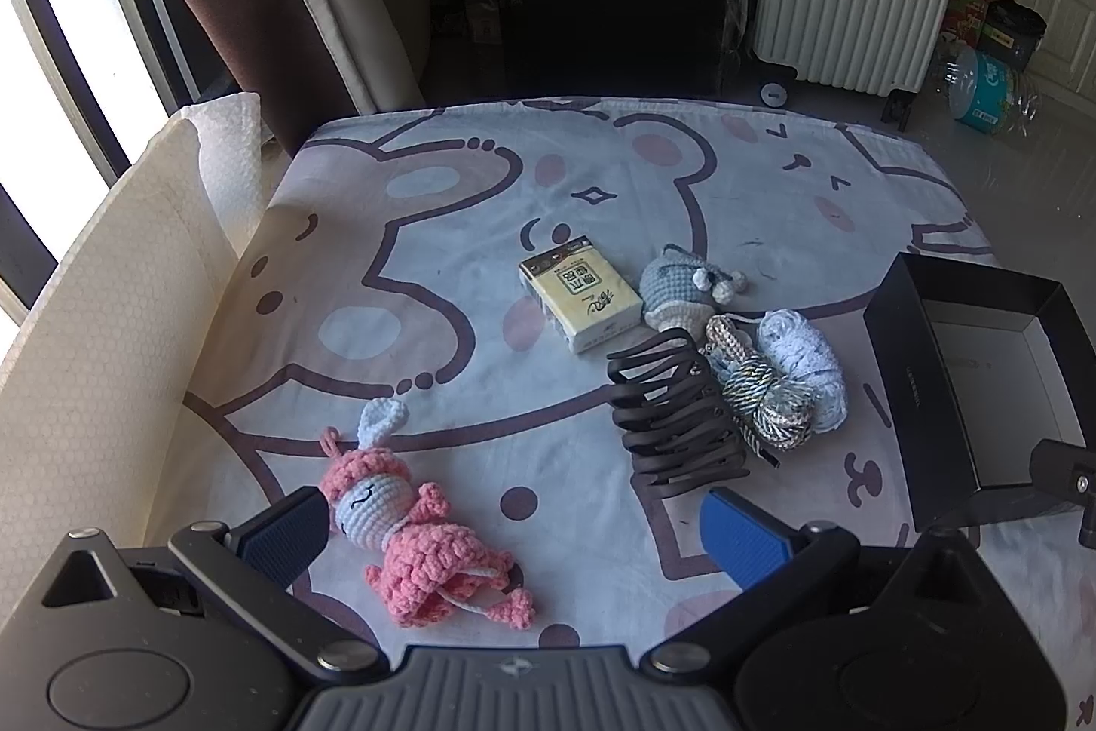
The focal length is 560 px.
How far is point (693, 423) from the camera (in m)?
0.290
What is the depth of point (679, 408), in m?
0.297
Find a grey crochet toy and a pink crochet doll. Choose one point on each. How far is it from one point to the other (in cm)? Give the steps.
Grey crochet toy: pixel (685, 289), depth: about 33.8 cm
Pink crochet doll: pixel (438, 564), depth: about 25.2 cm
Difference in the image plane: about 20.0 cm
Depth difference = 33.8 - 25.2 = 8.6 cm
Straight-line distance = sqrt(difference in the image plane^2 + depth difference^2) = sqrt(20.0^2 + 8.6^2) = 21.8 cm
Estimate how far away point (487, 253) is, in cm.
42.6
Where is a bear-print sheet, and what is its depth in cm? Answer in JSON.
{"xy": [375, 278], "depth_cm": 42.5}
